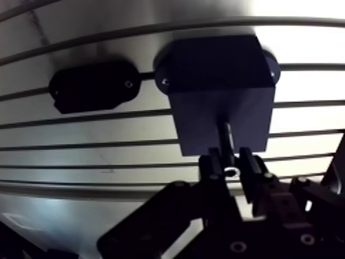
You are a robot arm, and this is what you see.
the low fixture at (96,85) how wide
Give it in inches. About 1.8 in across.
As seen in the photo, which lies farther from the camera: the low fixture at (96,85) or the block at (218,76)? The low fixture is more distant.
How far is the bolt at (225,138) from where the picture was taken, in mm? The bolt at (225,138) sits about 187 mm away.
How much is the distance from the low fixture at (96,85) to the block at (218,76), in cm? Around 12.7 cm, point to point.
